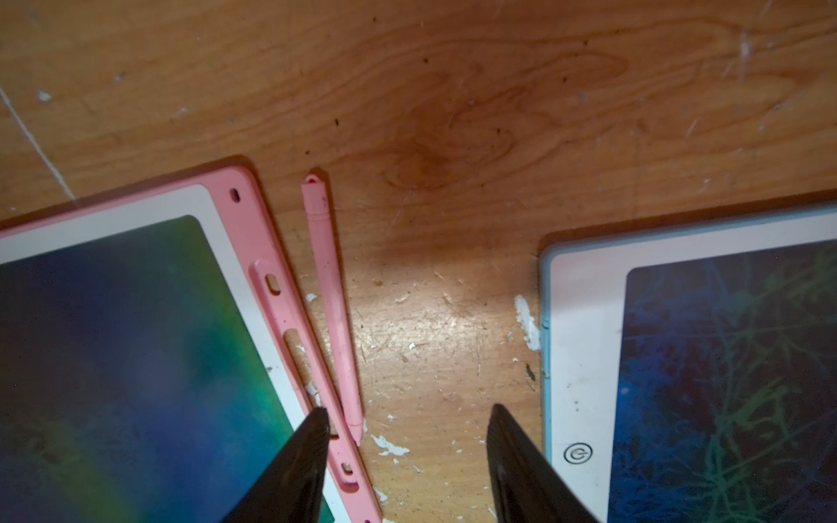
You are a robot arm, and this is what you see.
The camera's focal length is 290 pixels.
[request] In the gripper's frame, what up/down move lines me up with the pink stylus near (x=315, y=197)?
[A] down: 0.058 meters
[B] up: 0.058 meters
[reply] [B] up: 0.058 meters
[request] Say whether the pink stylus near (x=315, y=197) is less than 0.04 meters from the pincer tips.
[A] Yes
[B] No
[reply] [B] No
